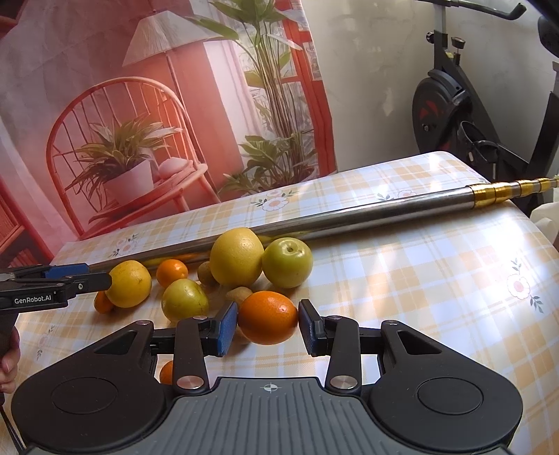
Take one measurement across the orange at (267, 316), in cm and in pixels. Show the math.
True span ≈ 3.0 cm
Opposite edges: (267, 291), (267, 345)
Span in pixels = 345 - 291 = 54 px
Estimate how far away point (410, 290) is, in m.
0.21
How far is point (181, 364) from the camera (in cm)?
6.5
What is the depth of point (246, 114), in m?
0.70
